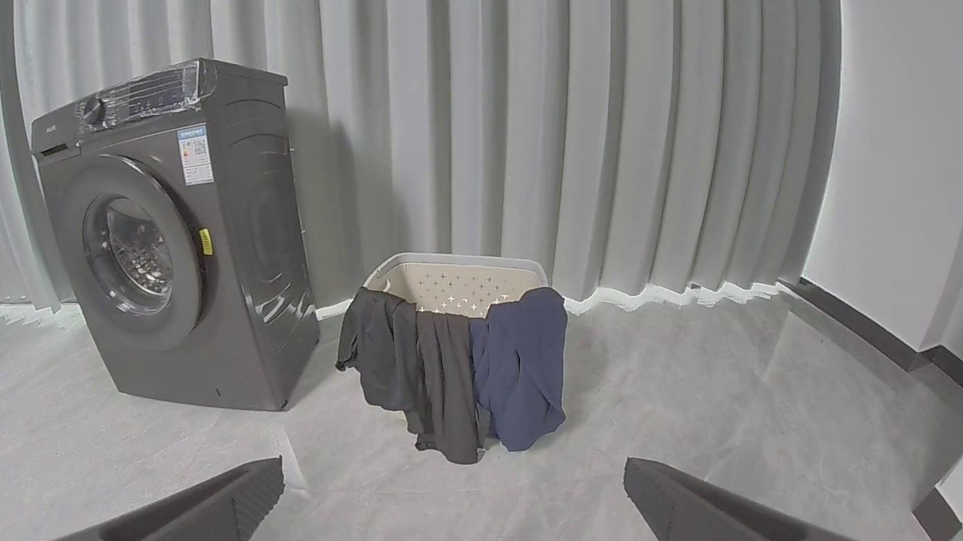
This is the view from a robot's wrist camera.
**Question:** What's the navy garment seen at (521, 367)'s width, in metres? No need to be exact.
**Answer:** Around 0.17 metres, I'd say.

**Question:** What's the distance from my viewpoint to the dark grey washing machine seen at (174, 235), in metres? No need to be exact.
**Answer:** 0.63 metres from the camera.

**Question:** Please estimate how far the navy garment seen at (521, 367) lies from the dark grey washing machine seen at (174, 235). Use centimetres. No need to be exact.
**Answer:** Approximately 74 centimetres.

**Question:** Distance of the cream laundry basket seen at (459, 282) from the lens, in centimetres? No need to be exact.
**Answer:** About 93 centimetres from the camera.

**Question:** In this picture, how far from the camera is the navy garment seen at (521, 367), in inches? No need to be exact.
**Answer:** I'd say 26 inches.

